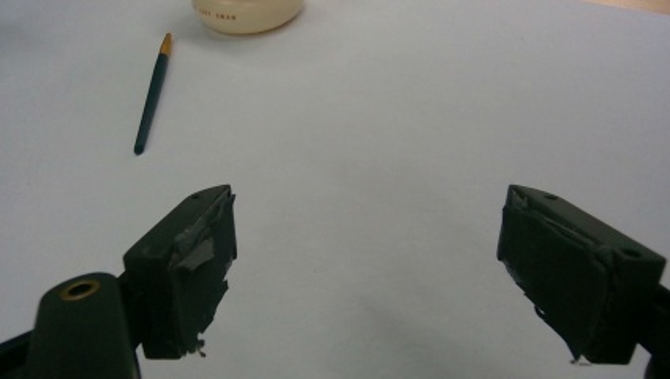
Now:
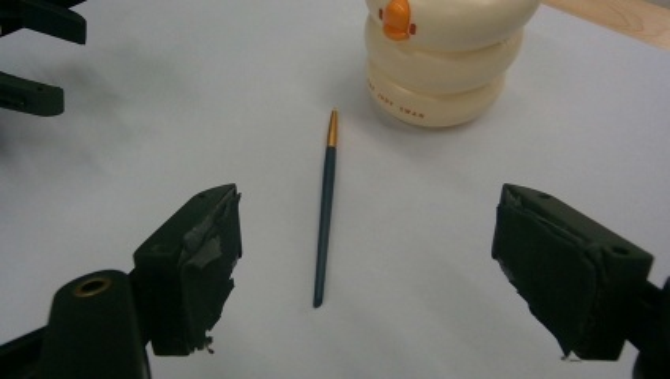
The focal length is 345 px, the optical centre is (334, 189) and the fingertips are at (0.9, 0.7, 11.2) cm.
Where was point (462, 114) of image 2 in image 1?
[281, 13]
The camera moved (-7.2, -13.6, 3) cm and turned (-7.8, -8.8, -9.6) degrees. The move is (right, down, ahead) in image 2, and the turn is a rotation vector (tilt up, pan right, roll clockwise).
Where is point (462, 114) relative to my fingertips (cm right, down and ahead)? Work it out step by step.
Same point in image 1: (281, 13)
Lens distortion: small
Without the rotation = (281, 13) rotated by (7.8, 8.8, 9.6) degrees = (369, -52)
Shift in y = -52 - 114 = -166 px
Pixels from centre = -52 - 189 = -241 px
Depth = (focal length * move down - pixels from centre * move ahead) / shift = (345 * (-13.6) - (-241) * 3) / (-166) = (-4692 - (-723)) / (-166) = -3969 / (-166) = 23.9 cm
Right of the camera = (x - centre x) * depth / focal length = (462 - 334) * 23.9 / 345 = 8.9 cm
Down from the camera = (y - centre y) * depth / focal length = (114 - 189) * 23.9 / 345 = -5.2 cm
Offset = (right, down, depth) - fingertips = (8.9, -5.2, 23.9) - (0.9, 0.7, 11.2) = (8.0, -5.9, 12.7) cm
Between the fingers? no
